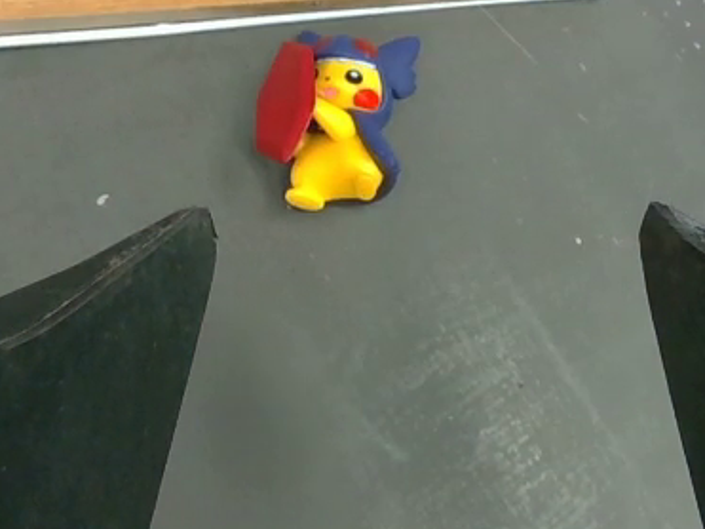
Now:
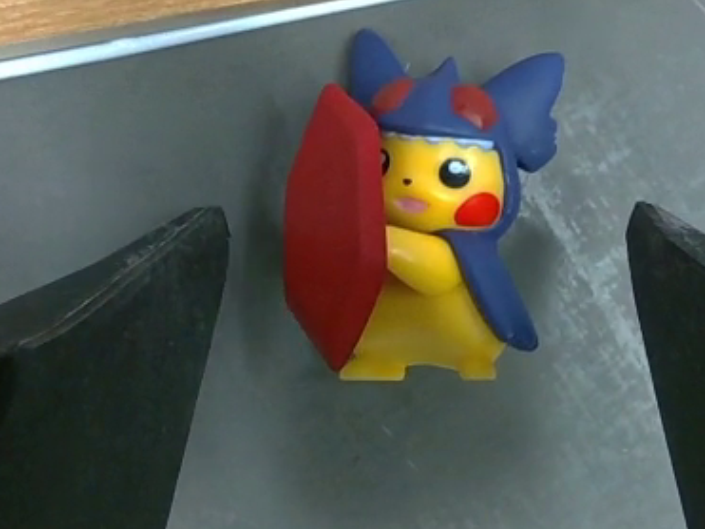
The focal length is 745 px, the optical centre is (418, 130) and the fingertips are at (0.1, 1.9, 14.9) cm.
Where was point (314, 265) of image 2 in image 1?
[273, 120]
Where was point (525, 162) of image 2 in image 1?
[397, 92]
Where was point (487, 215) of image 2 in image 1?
[371, 103]
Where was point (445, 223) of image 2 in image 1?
[348, 104]
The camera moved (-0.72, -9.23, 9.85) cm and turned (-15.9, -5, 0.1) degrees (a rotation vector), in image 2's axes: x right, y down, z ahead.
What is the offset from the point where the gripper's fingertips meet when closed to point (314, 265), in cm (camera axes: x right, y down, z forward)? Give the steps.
In image 1: (273, 120)
Lens distortion: small
Corrected for the turn = (273, 120) rotated by (15.9, 5, -0.1) degrees = (335, -91)
Parallax in y = -91 - 265 = -356 px
Pixels from centre = -91 - 130 = -221 px
Depth = (focal length · move down - pixels from centre · move ahead) / parallax = (745 · (-9.23) - (-221) · 9.85) / (-356) = (-6876.35 - (-2176.85)) / (-356) = -4699.5 / (-356) = 13.2 cm
Right of the camera = (x - centre x) · depth / focal length = (314 - 418) · 13.2 / 745 = -1.8 cm
Down from the camera = (y - centre y) · depth / focal length = (265 - 130) · 13.2 / 745 = 2.4 cm
Offset = (right, down, depth) - fingertips = (-1.8, 2.4, 13.2) - (0.1, 1.9, 14.9) = (-1.9, 0.5, -1.7) cm
Between the fingers? maybe
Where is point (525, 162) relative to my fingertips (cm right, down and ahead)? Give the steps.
In image 1: (397, 92)
Lens distortion: small
Corrected for the turn = (397, 92) rotated by (15.9, 5, -0.1) degrees = (463, -124)
Parallax in y = -124 - 162 = -286 px
Pixels from centre = -124 - 130 = -254 px
Depth = (focal length · move down - pixels from centre · move ahead) / parallax = (745 · (-9.23) - (-254) · 9.85) / (-286) = (-6876.35 - (-2501.9)) / (-286) = -4374.45 / (-286) = 15.3 cm
Right of the camera = (x - centre x) · depth / focal length = (525 - 418) · 15.3 / 745 = 2.2 cm
Down from the camera = (y - centre y) · depth / focal length = (162 - 130) · 15.3 / 745 = 0.7 cm
Offset = (right, down, depth) - fingertips = (2.2, 0.7, 15.3) - (0.1, 1.9, 14.9) = (2.1, -1.2, 0.4) cm
Between the fingers? maybe
